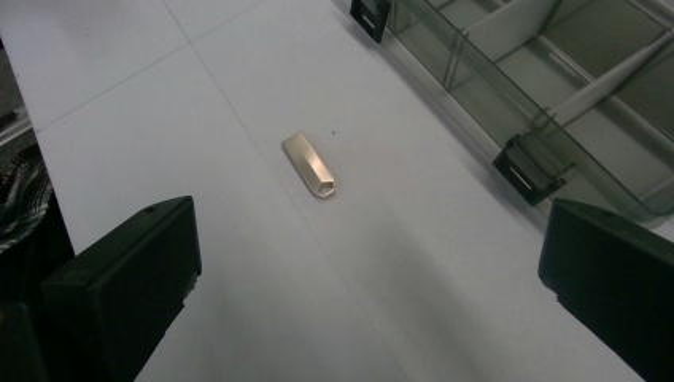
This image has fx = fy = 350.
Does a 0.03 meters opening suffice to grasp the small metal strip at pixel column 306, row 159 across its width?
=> yes
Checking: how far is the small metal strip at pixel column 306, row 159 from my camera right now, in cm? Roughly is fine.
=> 18 centimeters
